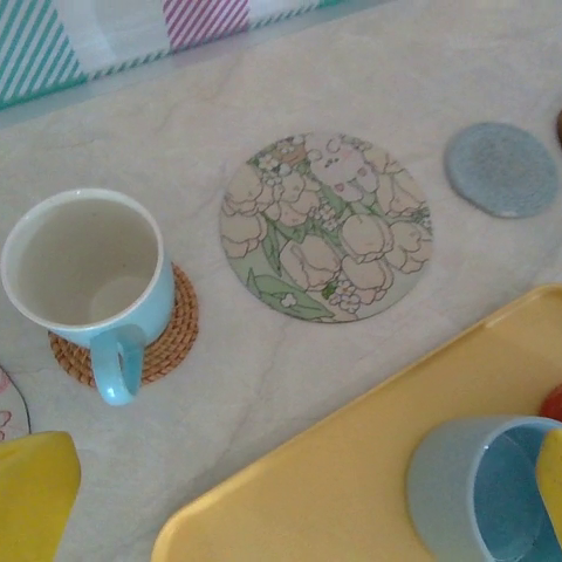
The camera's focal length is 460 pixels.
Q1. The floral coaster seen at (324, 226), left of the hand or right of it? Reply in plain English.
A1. Relative to the gripper, the floral coaster seen at (324, 226) is on the right.

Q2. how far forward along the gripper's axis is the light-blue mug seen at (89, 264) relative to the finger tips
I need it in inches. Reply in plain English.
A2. The fingertips would come level with the light-blue mug seen at (89, 264) after a forward move of 9 in.

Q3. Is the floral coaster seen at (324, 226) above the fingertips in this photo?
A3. Yes.

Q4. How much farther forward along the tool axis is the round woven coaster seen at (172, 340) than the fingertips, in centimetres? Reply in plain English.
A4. Only counting the approach direction, the round woven coaster seen at (172, 340) is forward of the fingertip plane by 22 cm.

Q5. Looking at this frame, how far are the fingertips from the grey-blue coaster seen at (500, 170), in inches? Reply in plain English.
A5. The gap between the jaw tips and the grey-blue coaster seen at (500, 170) is about 16 in.

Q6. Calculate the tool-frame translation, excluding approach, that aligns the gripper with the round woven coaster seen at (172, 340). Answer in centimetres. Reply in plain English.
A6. In gripper coordinates, pointing the fingers straight at the round woven coaster seen at (172, 340) calls for a shift of 10 cm to the left and 11 cm down.

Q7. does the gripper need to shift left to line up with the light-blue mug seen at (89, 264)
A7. Yes.

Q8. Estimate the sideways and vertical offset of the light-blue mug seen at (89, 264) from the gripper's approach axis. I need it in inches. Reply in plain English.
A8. To line the gripper up with the light-blue mug seen at (89, 264) in its own frame, it should move 6 in to the left and 2 in down.

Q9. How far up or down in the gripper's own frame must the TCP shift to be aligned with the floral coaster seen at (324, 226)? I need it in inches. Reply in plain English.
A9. For the arm to point straight at the floral coaster seen at (324, 226), its up/down shift in the end effector's frame is 2 in down.

